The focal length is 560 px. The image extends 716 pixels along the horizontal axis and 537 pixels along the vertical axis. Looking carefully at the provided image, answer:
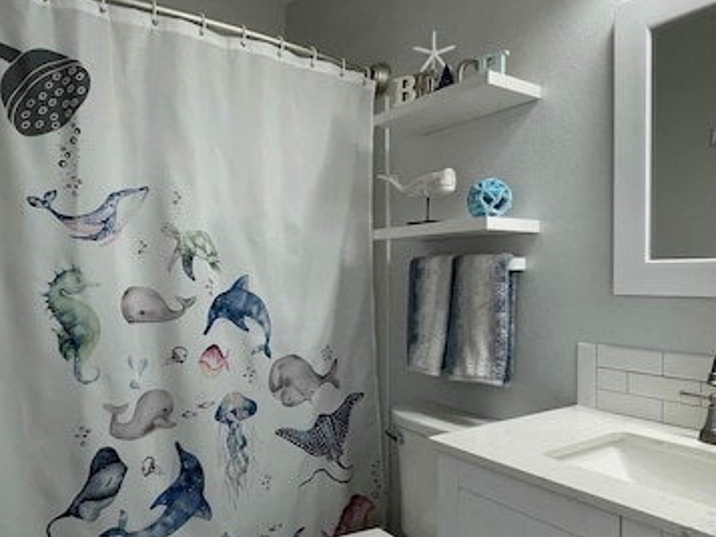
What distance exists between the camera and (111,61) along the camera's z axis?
1.48 metres

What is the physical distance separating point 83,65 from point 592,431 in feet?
4.84

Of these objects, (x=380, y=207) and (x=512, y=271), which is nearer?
(x=512, y=271)

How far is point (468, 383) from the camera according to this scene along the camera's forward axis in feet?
5.28

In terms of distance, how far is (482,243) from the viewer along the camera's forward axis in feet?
5.18

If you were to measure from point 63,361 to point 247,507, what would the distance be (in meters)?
0.67

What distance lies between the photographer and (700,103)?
3.64 ft

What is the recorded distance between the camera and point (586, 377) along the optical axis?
50.4 inches

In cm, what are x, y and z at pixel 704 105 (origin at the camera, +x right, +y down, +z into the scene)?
(72, -34, 111)

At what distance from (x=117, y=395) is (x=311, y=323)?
60cm

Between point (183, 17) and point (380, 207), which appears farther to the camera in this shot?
point (380, 207)

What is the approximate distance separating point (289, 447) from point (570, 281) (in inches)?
38.8

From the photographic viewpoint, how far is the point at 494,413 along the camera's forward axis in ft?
4.97

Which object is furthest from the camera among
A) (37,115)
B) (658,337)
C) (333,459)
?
(333,459)

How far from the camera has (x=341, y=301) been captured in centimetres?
188

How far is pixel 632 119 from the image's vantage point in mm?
1187

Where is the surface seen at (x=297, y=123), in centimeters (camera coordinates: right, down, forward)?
(-19, -47, 179)

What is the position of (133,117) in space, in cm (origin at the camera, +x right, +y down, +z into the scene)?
(-60, -41, 152)

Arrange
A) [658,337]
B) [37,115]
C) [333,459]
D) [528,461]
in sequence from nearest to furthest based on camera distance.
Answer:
[528,461]
[658,337]
[37,115]
[333,459]

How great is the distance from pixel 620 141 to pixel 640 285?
1.06ft

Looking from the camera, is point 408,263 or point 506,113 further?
point 408,263

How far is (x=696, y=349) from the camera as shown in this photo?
1091 millimetres

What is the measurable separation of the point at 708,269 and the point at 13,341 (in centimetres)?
155
